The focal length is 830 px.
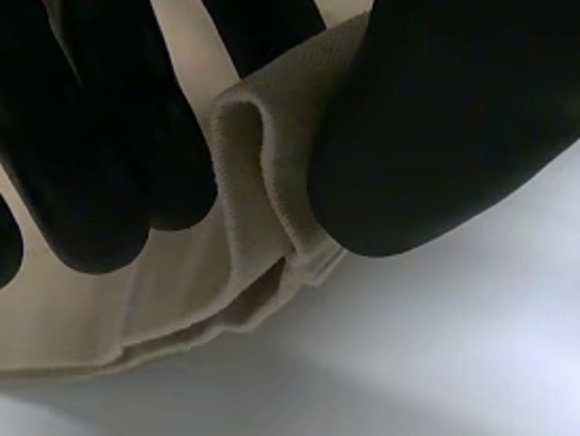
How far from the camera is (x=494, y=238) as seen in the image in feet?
0.696

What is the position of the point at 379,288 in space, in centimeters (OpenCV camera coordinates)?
(2.2, 1.8, 21.0)

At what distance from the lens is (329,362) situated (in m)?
0.203

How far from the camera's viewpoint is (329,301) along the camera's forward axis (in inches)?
8.33

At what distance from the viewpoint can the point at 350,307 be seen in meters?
0.209

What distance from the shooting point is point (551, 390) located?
0.185 meters

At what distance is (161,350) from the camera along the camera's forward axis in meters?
0.213

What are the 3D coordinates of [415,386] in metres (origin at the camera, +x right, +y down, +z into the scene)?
(0.029, 0.039, 0.194)

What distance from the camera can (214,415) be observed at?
0.201 meters

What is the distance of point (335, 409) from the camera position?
7.69 inches

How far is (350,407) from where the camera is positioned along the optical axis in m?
0.195
